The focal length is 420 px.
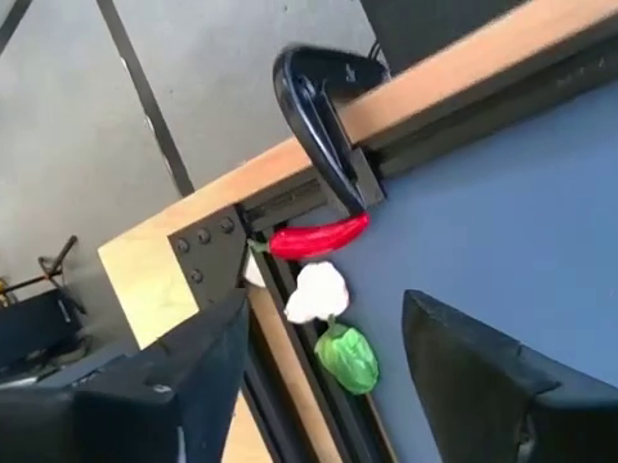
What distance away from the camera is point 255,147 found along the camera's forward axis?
3.953 feet

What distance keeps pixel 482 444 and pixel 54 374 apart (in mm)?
1566

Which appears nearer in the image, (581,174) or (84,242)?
(581,174)

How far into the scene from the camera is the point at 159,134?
4.534 ft

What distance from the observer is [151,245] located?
301 millimetres

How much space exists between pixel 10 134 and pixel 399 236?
2.195m

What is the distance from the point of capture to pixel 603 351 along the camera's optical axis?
168 millimetres

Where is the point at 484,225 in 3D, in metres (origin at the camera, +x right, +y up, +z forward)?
(0.073, 0.002, 0.177)

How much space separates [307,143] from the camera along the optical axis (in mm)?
175

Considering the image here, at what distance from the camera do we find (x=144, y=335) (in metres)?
0.331

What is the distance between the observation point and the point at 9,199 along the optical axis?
1.965 metres

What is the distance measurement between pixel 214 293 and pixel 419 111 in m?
0.153

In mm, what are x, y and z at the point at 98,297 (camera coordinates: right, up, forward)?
(-921, -290, 1774)

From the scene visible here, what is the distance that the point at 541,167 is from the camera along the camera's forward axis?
0.163m

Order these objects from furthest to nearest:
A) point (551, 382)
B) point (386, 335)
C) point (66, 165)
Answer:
1. point (66, 165)
2. point (386, 335)
3. point (551, 382)

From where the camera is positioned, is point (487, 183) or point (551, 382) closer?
point (551, 382)

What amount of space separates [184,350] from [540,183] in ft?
0.492

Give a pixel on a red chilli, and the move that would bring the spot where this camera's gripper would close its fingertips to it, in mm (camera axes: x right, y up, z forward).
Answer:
(319, 237), offset (0, 17, 87)
